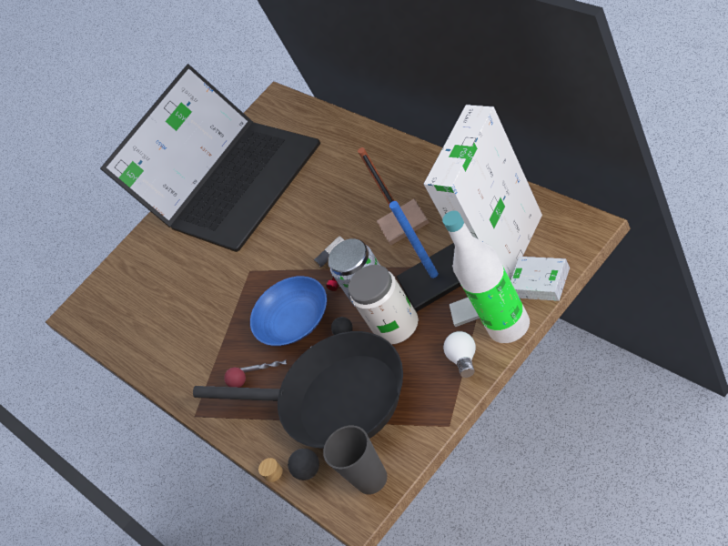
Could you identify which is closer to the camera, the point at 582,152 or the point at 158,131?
the point at 582,152

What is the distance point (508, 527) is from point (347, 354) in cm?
72.3

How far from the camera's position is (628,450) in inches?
108.22

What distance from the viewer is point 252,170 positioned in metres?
2.688

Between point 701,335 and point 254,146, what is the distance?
1.035 m

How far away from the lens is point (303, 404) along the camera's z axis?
88.47 inches

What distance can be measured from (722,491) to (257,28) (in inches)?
94.41

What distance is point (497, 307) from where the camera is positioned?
208.1 cm

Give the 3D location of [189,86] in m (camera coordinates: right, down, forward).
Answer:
(-0.383, -0.409, 2.735)

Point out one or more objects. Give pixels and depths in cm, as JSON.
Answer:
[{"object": "bottle", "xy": [486, 283], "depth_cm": 203.5}, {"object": "tile", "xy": [463, 312], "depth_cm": 222.6}]

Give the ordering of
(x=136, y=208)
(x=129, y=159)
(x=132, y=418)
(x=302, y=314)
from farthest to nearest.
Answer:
(x=136, y=208) → (x=132, y=418) → (x=129, y=159) → (x=302, y=314)

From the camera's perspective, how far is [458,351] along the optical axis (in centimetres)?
212.8

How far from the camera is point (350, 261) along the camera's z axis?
2254 mm

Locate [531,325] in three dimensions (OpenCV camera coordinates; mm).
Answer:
(291, 91, 2160)

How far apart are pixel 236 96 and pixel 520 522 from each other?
1.921 metres

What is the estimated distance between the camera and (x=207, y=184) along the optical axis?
2720 mm

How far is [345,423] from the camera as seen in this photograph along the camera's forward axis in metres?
2.184

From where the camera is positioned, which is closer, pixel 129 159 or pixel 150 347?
pixel 150 347
